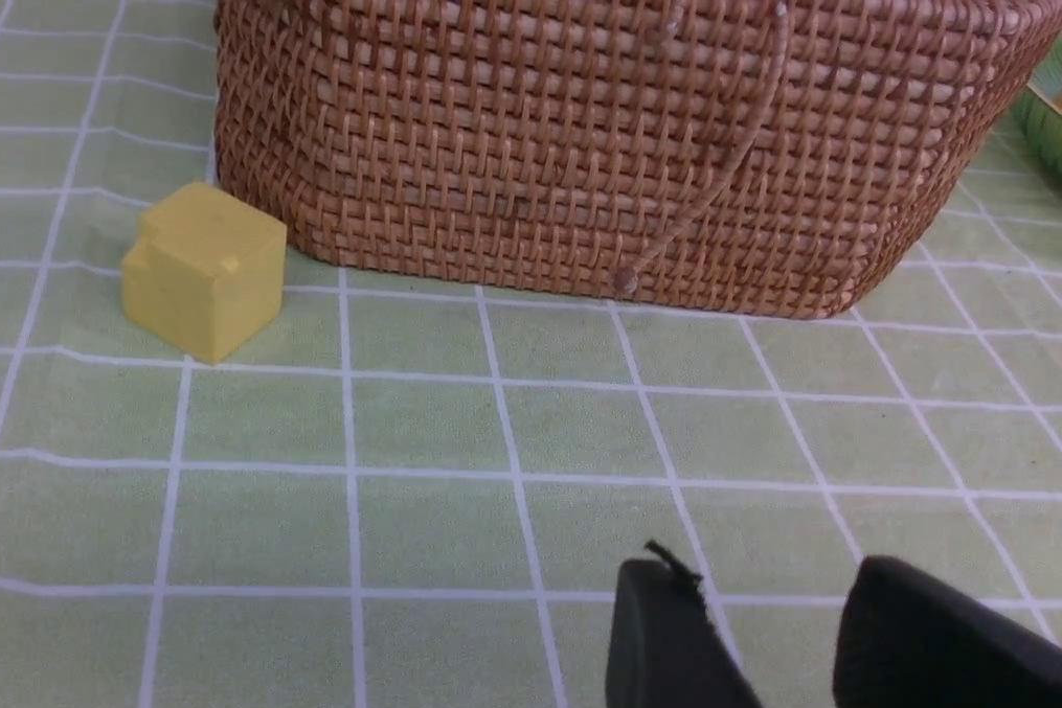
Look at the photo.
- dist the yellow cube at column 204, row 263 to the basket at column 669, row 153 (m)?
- ~0.146 m
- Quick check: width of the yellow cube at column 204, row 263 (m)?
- ~0.049 m
